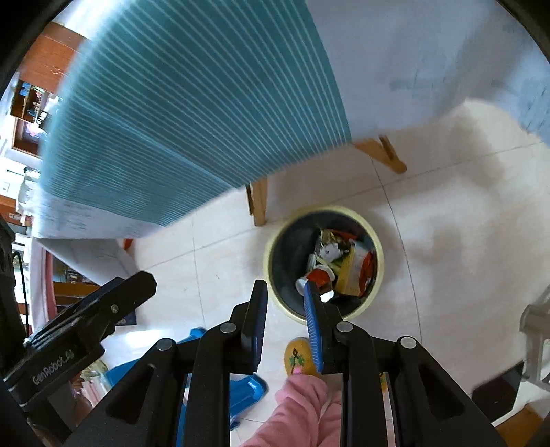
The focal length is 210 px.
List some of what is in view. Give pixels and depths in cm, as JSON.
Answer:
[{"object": "wooden table legs", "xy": [259, 203], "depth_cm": 62.5}]

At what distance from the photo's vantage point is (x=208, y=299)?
833mm

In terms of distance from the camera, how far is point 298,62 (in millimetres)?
91

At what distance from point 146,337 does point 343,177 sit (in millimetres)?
1388

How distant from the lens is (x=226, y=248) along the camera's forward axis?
83.1 centimetres

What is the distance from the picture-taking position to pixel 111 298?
8.6 centimetres

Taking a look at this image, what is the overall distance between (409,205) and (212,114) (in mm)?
634

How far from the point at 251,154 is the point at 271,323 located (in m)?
0.651

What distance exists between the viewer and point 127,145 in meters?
0.112

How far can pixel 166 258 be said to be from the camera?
982mm

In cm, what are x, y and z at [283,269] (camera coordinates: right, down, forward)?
(-0.2, 8.3, 51.6)

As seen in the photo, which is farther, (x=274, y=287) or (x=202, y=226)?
(x=202, y=226)

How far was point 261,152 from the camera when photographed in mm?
175

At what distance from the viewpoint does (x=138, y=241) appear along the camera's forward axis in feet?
3.705

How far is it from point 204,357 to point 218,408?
2.2 cm

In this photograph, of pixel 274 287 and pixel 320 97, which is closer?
pixel 320 97

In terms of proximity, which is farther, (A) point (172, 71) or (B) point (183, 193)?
(B) point (183, 193)

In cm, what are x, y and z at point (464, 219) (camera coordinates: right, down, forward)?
(57.2, -5.2, 48.9)
